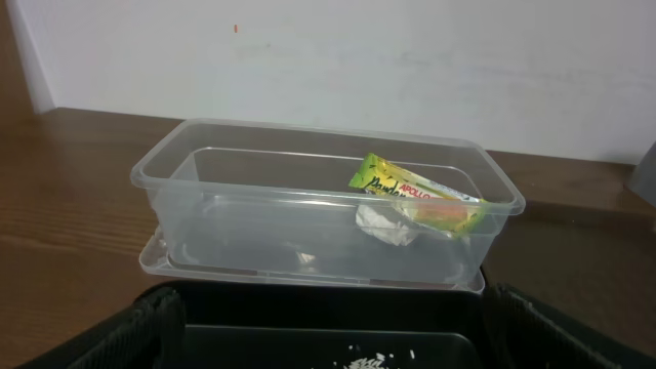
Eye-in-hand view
The side-to-side move that centers the gripper on the crumpled white napkin located at x=387, y=223 is 47 millimeters to the right.
